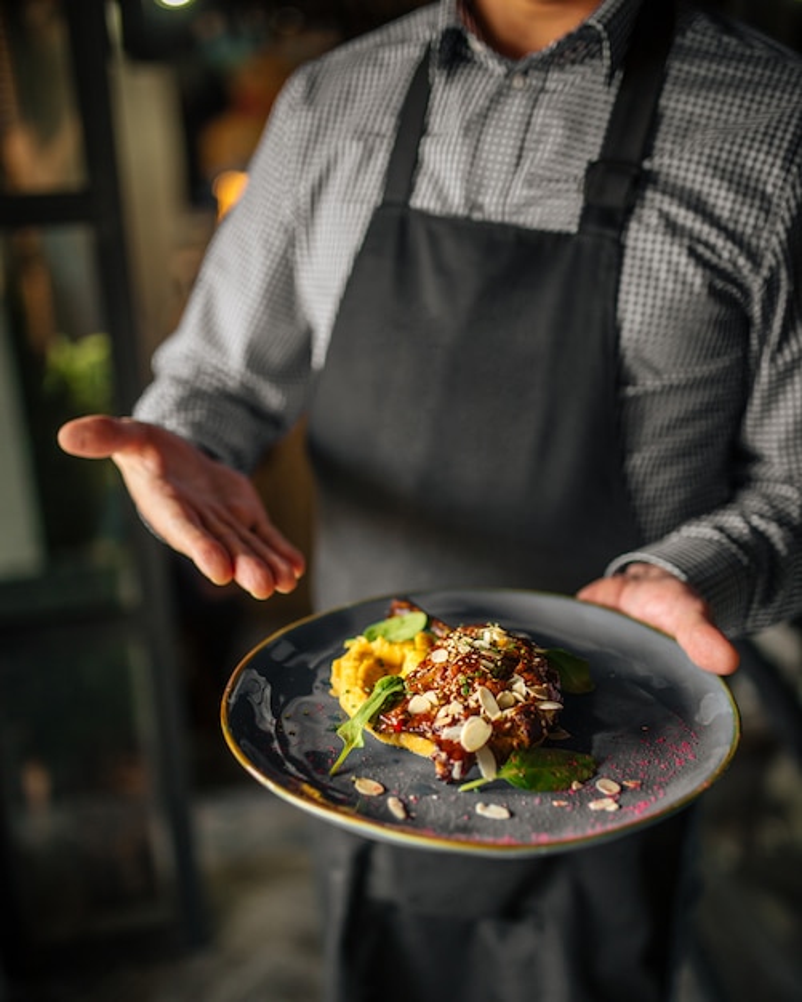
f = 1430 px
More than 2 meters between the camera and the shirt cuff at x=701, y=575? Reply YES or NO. NO
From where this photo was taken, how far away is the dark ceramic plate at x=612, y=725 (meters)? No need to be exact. Approximately 0.80 meters
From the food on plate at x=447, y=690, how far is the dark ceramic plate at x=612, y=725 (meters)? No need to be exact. Approximately 0.09 meters
